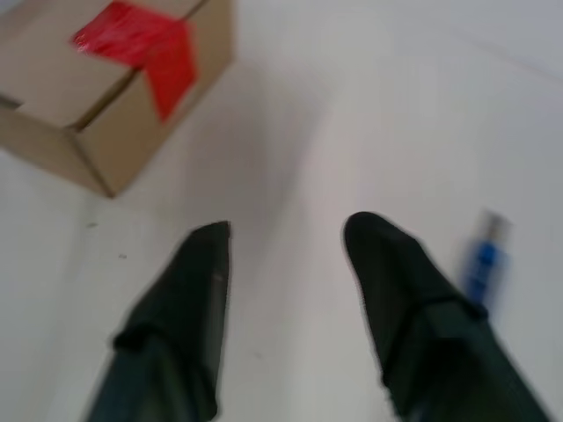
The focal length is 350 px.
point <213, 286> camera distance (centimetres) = 6.9
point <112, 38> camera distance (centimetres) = 17.9
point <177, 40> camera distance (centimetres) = 19.1
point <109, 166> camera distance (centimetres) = 18.2
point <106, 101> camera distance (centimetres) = 16.3
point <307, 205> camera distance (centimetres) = 20.6
